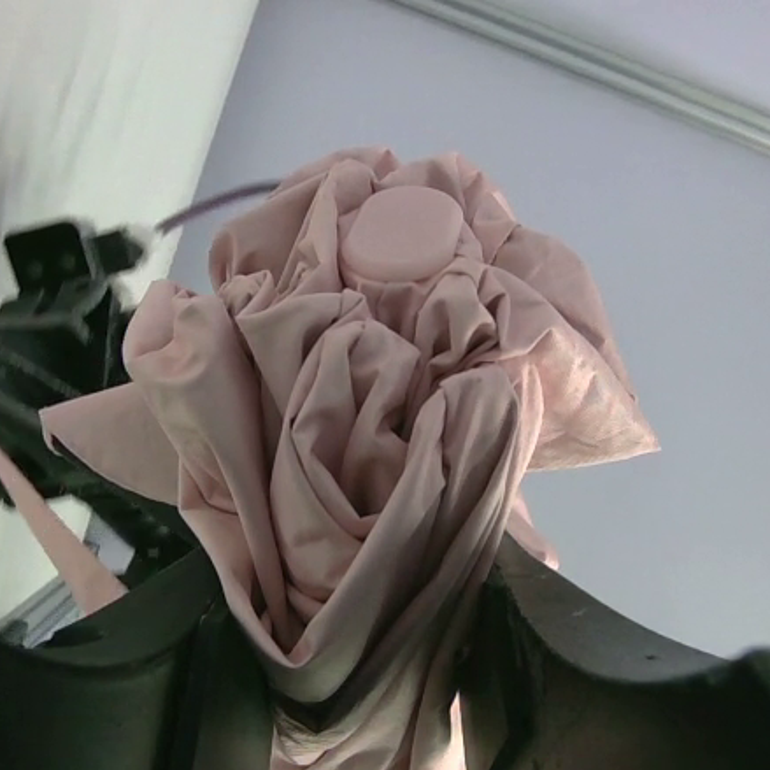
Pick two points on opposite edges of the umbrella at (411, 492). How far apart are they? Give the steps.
Physical span ≈ 6.9 cm
Opposite edges: (224, 595), (627, 375)
Span in pixels = √((627 - 224)² + (595 - 375)²) = 459 px
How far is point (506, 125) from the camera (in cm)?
80.8
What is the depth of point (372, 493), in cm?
9.2
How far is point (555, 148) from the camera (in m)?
0.813
